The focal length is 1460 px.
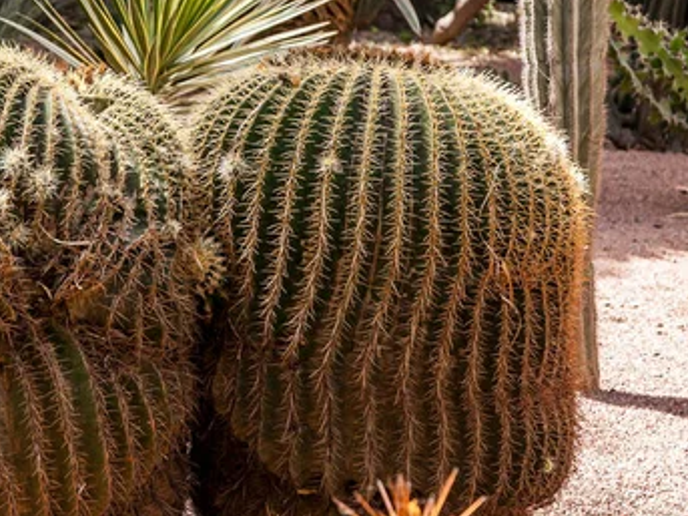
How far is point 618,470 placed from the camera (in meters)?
4.11

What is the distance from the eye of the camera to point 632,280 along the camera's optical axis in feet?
20.7

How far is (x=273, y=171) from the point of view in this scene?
9.70 ft

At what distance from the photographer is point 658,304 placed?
5937 mm

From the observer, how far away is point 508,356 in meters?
3.01

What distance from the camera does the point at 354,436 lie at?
2.98m

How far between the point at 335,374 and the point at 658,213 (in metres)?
5.11

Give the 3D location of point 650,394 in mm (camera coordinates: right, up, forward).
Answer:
(1008, -449, 4865)

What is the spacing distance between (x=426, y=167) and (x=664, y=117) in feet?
16.2

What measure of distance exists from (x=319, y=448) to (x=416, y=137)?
2.17 ft

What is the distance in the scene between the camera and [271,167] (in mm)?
2961

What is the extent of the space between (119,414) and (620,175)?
637 cm

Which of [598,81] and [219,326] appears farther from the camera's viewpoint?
[598,81]

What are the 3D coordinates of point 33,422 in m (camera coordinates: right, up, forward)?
(-0.57, -0.30, 2.66)

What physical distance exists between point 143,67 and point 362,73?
141cm

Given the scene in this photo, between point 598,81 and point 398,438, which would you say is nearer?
point 398,438

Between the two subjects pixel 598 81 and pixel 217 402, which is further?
pixel 598 81

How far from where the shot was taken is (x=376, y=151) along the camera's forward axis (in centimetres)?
296

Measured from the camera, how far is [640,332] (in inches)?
221

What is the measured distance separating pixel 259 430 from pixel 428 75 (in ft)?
2.78

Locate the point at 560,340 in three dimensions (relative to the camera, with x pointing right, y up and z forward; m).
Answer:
(0.46, -0.17, 3.13)
